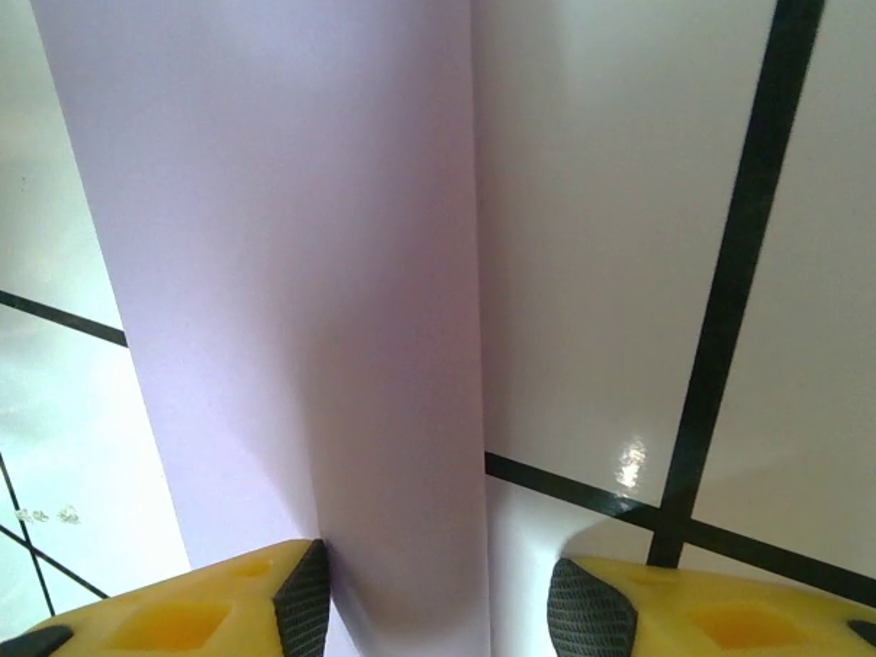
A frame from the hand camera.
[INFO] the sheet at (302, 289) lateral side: left
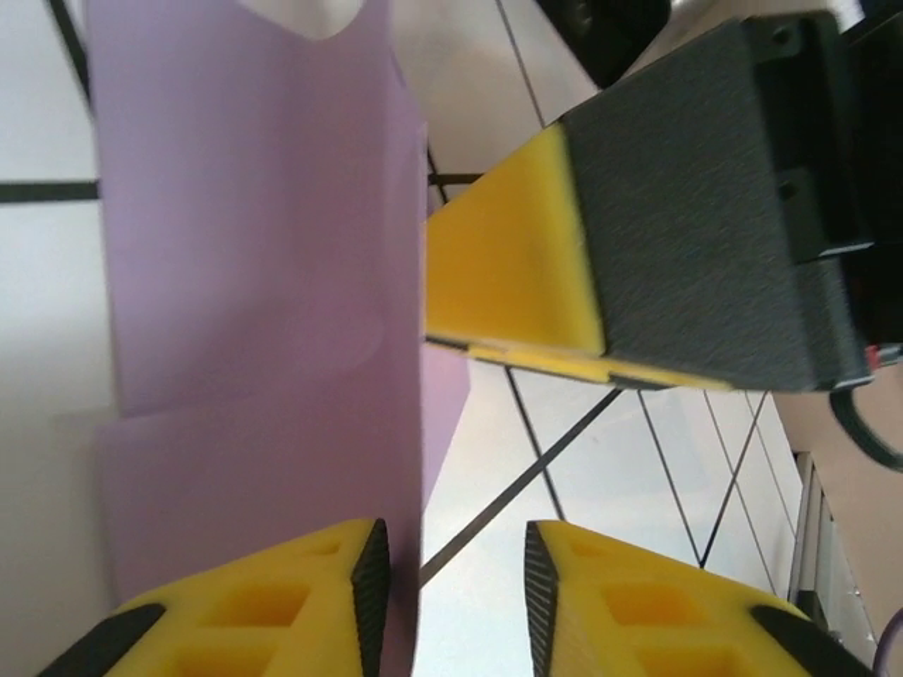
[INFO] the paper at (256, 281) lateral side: left
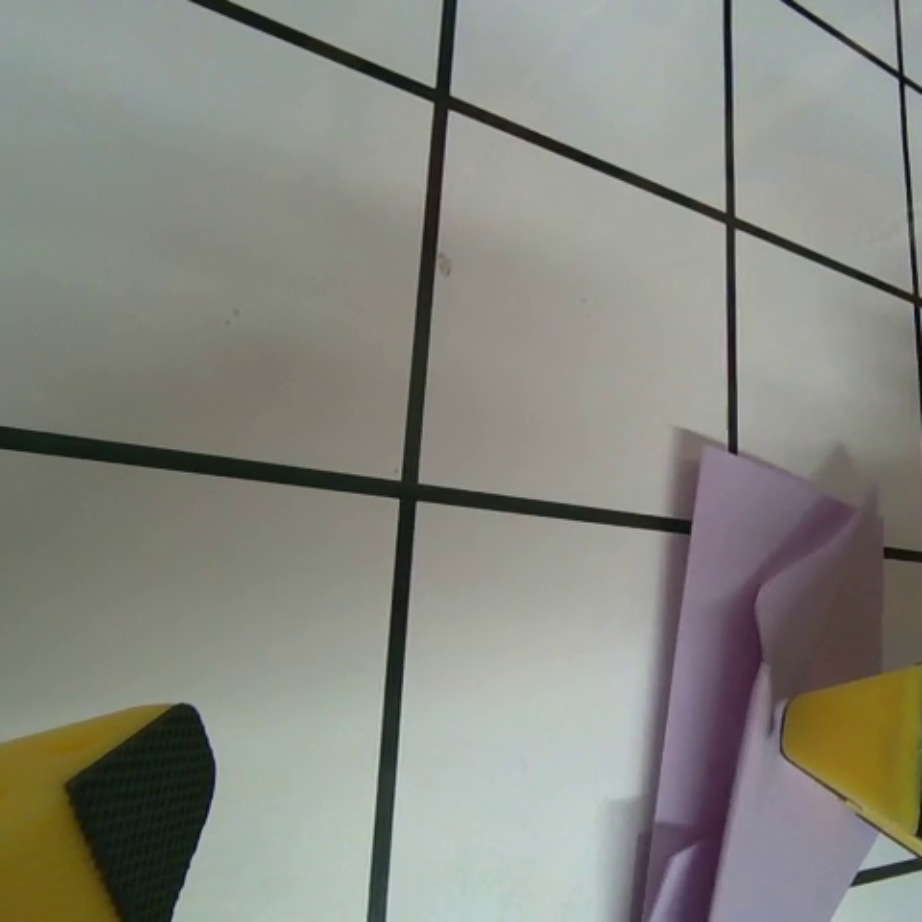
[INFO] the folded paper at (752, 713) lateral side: right
